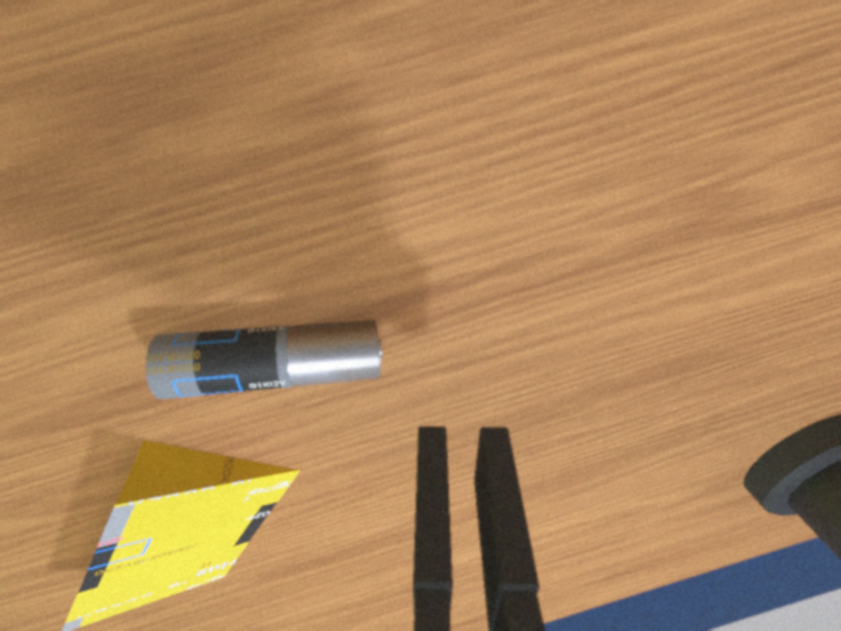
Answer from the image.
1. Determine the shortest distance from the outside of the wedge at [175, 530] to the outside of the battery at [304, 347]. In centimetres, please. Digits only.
4.3
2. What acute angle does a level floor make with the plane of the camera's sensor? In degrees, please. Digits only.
37
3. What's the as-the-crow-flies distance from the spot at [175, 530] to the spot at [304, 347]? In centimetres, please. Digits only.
11.3
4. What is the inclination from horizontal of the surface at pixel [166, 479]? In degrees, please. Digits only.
90
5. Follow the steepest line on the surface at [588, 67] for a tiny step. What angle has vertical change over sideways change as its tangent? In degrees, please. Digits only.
0
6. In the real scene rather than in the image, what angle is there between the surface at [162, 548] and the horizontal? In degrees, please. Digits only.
23
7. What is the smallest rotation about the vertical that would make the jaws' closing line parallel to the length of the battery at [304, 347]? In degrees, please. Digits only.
3
